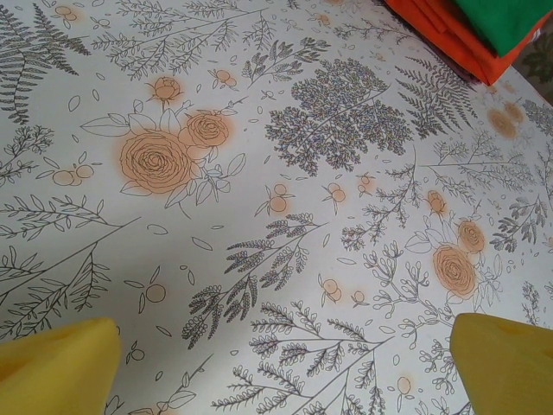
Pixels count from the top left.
Operator: Say which is nearer to the lens: the point at [447, 399] or the point at [391, 120].
Robot: point at [447, 399]
Operator: Say which is nearer to the lens: the point at [120, 177] or the point at [255, 137].
Robot: point at [120, 177]
Operator: Say which is nearer to the lens: the point at [212, 262] or the point at [348, 67].
Robot: point at [212, 262]
Operator: What distance separates the point at [397, 366] from the camera? Answer in millimetres. Number only.
Robot: 196
